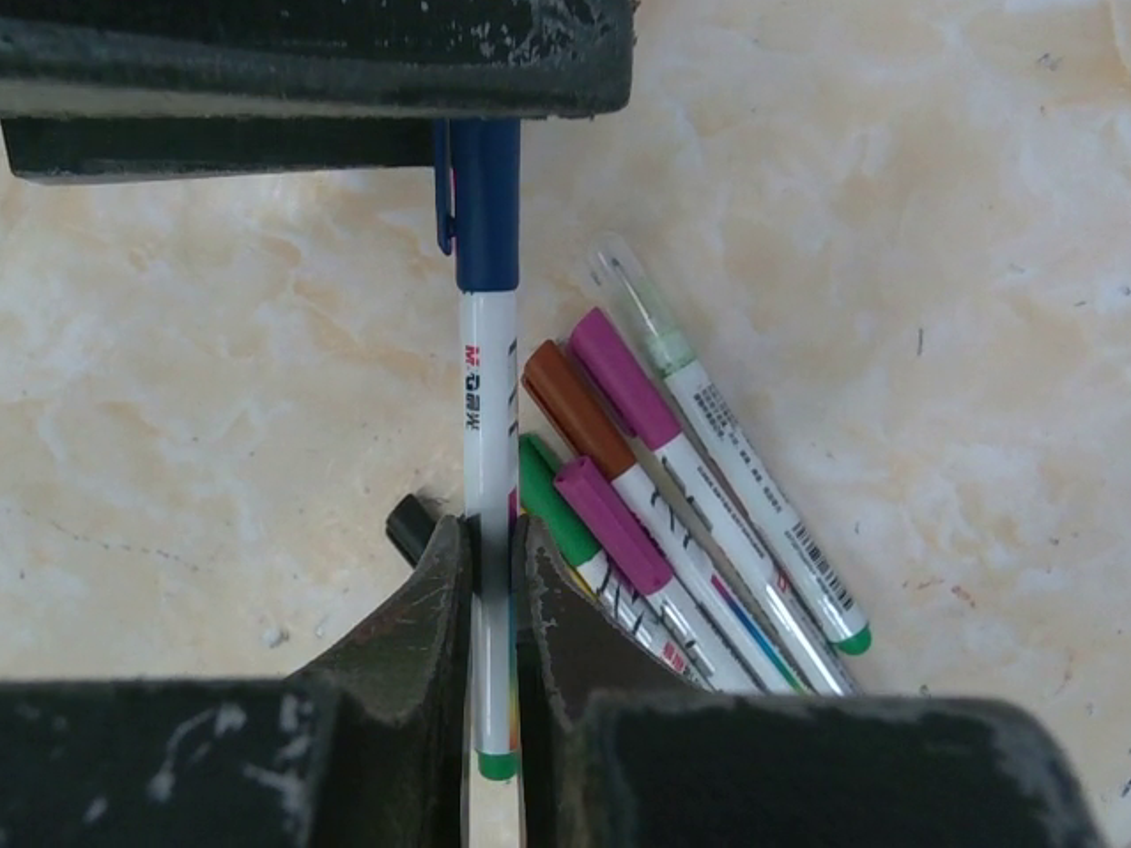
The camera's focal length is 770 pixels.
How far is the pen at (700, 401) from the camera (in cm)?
21.1
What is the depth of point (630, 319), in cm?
21.7
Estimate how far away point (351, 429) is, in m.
0.226
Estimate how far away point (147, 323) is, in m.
0.230
